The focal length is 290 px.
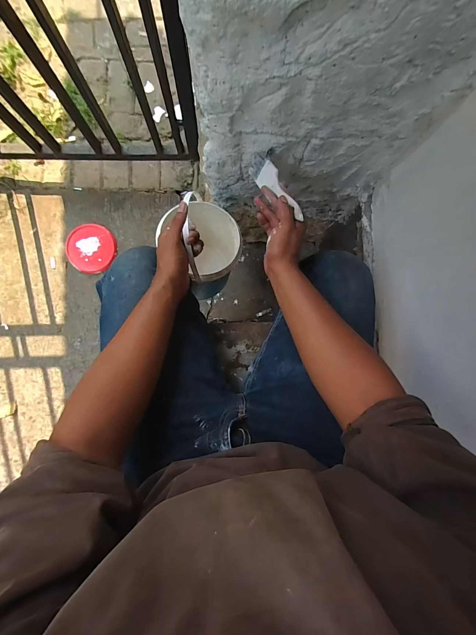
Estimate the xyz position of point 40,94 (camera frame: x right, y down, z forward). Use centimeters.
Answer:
(-76.3, -86.1, 112.1)

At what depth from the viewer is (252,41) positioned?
0.372m

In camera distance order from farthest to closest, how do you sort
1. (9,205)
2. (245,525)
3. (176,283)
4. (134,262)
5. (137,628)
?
(9,205) > (134,262) > (176,283) > (245,525) > (137,628)

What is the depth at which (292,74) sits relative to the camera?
0.415m

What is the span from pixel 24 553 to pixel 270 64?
1.953 feet

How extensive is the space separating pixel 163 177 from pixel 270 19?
2.888 feet

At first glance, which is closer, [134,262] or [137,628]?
[137,628]

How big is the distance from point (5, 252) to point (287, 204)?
111.6 cm

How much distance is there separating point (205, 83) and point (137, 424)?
1.663 ft

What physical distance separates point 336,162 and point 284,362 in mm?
448

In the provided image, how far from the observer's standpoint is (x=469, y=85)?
43.8 centimetres

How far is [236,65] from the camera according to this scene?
403mm

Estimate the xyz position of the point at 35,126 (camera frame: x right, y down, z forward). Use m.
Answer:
(-0.601, -0.568, 0.862)

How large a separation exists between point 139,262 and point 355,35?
43.3 cm

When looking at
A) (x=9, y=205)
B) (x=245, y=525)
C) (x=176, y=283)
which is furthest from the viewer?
(x=9, y=205)

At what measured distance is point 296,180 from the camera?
27.51 inches

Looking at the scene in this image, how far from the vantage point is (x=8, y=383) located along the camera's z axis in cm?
108.1

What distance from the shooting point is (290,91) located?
44.7 cm

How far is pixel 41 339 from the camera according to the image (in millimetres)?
1083

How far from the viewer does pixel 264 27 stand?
1.170 ft

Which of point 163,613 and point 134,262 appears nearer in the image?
point 163,613

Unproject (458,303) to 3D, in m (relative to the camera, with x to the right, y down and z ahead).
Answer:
(0.356, -0.023, 0.469)

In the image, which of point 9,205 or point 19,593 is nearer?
point 19,593
